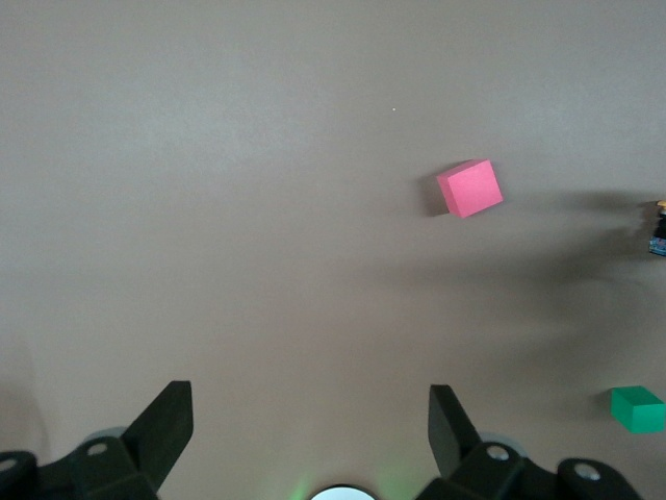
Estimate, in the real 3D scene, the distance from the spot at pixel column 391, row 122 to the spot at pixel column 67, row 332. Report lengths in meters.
about 0.613 m
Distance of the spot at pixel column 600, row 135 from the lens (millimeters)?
about 573 mm
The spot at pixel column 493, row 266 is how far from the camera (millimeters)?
about 618 mm
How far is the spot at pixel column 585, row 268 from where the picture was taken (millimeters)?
about 617 mm
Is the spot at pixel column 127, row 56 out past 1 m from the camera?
no
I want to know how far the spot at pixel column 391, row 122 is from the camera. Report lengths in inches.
about 22.6 in
